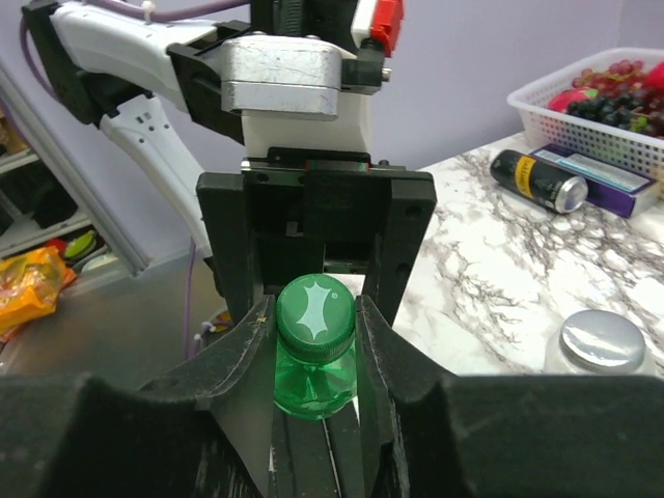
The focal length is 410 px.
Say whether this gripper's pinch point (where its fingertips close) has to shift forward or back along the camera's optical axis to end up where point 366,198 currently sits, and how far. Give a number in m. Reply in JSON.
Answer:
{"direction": "forward", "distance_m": 0.049}

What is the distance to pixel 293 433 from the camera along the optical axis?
44.7 cm

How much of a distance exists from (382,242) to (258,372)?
0.112 m

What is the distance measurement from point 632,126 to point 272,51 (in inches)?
24.03

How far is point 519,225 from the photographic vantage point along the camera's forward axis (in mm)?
602

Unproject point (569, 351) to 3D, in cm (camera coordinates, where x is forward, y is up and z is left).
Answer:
(29.7, -7.4, -17.3)

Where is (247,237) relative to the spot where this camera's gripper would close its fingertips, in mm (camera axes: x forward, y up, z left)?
(43, 26, 35)

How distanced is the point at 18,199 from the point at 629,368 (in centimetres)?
281.1

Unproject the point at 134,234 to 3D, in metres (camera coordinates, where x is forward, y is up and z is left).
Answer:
(0.781, 0.031, 0.387)

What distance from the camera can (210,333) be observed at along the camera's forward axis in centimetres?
60.7

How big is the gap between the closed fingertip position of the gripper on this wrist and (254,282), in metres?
0.068

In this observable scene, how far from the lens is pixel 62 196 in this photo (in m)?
2.105

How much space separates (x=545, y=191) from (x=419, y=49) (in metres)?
0.338

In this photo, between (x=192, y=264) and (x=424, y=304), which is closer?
(x=424, y=304)

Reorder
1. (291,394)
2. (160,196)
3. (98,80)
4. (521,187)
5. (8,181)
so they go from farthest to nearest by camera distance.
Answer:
(8,181), (160,196), (521,187), (98,80), (291,394)

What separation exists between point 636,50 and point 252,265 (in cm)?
83.7

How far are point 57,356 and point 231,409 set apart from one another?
2.469 ft

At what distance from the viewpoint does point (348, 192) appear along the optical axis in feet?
0.640

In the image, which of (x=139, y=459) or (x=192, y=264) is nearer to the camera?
(x=139, y=459)

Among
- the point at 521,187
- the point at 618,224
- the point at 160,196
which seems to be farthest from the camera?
the point at 160,196

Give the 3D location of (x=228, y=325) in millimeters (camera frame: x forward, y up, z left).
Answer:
(608, -111, 158)

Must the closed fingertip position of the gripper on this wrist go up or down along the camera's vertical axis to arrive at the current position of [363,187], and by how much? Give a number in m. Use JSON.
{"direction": "up", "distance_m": 0.050}

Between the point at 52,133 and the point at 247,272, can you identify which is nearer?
the point at 247,272

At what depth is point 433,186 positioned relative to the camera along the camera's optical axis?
186 millimetres

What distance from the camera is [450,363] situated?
1.505 ft

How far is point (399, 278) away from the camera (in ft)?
0.671

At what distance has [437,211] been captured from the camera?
0.688 meters
